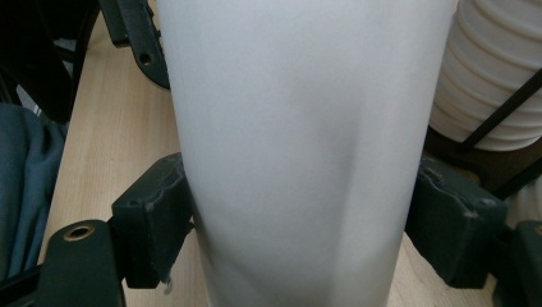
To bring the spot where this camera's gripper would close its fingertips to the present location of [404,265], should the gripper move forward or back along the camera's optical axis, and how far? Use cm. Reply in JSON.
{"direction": "forward", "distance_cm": 6.1}

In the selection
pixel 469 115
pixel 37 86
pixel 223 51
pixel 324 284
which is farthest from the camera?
pixel 37 86

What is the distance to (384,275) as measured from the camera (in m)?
0.080

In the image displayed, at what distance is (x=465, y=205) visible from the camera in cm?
6.5

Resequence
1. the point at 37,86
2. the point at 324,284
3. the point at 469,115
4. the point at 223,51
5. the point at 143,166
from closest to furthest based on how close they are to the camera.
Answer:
the point at 223,51 < the point at 324,284 < the point at 469,115 < the point at 143,166 < the point at 37,86

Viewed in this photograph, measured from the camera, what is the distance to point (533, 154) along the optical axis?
0.187 metres

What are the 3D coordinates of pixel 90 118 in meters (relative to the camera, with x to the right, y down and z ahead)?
(-0.174, -0.034, 0.266)

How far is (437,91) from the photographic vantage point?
0.188 m

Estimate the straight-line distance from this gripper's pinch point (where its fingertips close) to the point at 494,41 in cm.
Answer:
12.6

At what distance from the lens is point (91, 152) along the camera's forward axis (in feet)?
0.803

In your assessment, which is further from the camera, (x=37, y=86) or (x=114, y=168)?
(x=37, y=86)

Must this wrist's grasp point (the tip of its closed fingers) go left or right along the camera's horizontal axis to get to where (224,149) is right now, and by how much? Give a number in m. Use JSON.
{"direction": "left", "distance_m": 0.019}

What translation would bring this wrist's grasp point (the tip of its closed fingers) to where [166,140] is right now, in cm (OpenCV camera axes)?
(-9.9, -1.8, 13.0)

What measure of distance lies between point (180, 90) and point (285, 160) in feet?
0.093

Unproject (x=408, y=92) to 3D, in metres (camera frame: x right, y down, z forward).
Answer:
(0.027, -0.012, 0.055)

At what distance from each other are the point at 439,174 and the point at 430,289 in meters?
0.126

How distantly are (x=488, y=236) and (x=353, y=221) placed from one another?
0.103 feet

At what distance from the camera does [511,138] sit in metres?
0.176

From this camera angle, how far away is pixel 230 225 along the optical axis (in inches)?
2.71

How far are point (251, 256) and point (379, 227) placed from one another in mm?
33

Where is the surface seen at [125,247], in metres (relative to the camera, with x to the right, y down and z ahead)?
(-0.034, 0.022, 0.066)

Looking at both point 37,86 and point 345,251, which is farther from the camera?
point 37,86

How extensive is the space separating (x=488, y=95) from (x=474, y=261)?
13.2 cm

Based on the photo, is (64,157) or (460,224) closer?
(460,224)

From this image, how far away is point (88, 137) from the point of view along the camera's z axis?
10.00 inches

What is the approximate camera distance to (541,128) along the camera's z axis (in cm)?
16.7
